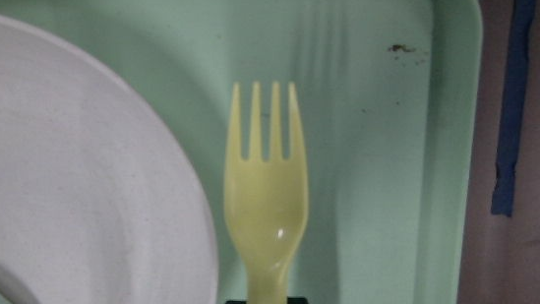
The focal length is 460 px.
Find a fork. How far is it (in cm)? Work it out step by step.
Position in the image: (266, 191)
Edges: (232, 240), (300, 240)
Size in the image = 300 - 232 = 68 px
Actual size ≈ 2.3 cm
Depth = focal length * actual size / size in the image = 460 * 2.3 / 68 = 15.6 cm
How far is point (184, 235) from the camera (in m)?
0.189
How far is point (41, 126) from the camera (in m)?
0.185
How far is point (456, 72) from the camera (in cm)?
18.8
